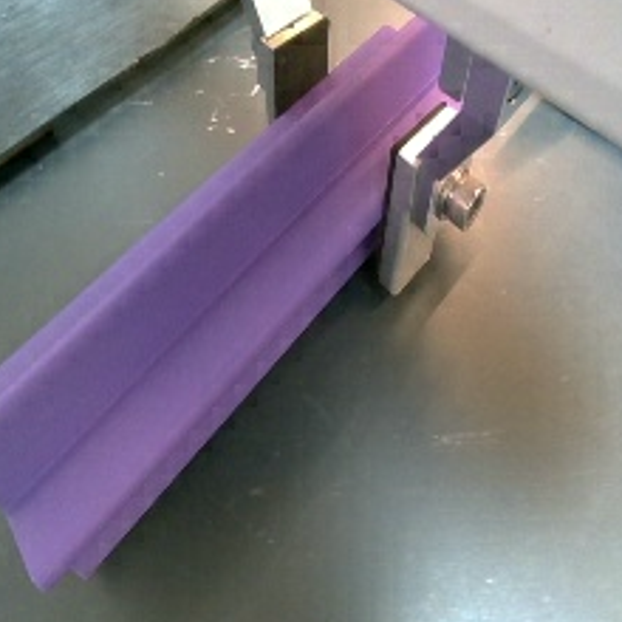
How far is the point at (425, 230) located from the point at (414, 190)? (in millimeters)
12 millimeters.
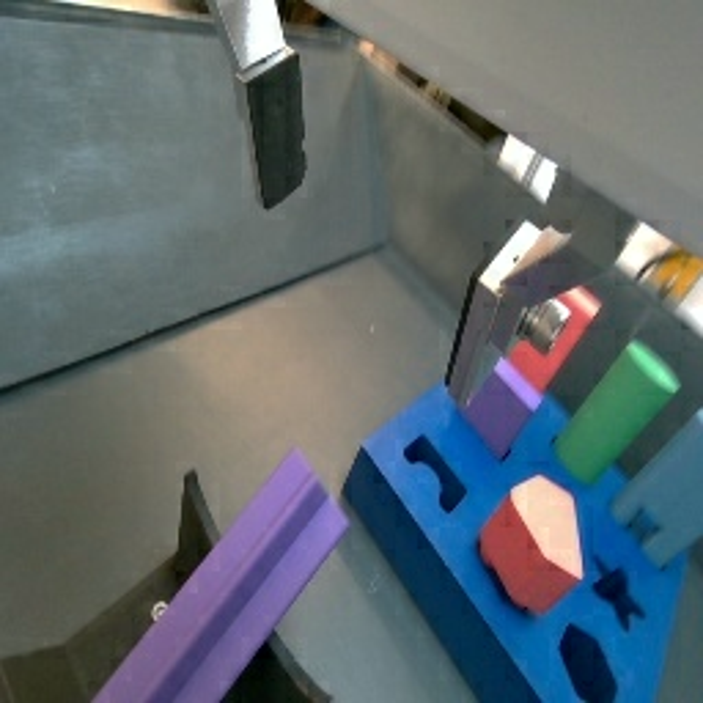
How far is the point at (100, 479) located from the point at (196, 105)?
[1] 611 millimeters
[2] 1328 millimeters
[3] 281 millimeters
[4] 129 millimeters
[3]
